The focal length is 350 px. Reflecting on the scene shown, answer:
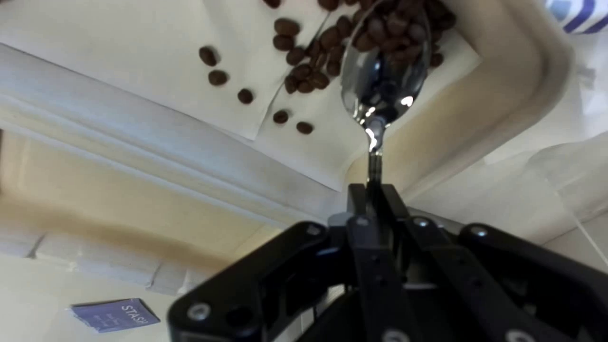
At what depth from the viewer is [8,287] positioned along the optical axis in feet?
1.116

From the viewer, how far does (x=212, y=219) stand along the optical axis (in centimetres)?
28.0

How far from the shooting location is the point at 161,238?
0.303 meters

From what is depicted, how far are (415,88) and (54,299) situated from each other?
1.359 feet

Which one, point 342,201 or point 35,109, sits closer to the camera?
point 35,109

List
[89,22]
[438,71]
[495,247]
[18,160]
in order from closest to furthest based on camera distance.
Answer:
[495,247]
[89,22]
[438,71]
[18,160]

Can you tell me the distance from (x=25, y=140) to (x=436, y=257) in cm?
24.1

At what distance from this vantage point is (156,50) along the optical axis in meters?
0.175

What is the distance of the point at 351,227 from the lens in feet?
0.407

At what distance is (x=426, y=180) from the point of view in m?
0.202

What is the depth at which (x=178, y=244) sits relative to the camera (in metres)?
0.310

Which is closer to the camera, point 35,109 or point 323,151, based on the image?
point 35,109

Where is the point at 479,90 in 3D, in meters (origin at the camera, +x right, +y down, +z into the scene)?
(0.091, -0.043, 0.184)

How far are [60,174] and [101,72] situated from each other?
0.100 meters

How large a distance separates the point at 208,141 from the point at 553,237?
0.335 meters

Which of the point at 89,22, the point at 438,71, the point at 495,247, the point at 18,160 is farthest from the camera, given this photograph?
the point at 18,160

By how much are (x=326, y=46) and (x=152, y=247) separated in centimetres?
23.3

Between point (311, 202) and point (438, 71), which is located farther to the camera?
point (311, 202)

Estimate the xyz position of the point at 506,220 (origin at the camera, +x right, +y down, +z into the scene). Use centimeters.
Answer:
(17.7, 4.3, 31.0)

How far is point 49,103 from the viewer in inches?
6.59

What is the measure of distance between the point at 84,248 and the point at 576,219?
0.427 metres

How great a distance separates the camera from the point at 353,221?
0.420 ft

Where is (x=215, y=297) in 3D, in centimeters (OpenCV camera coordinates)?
(-2.3, 3.2, 8.9)
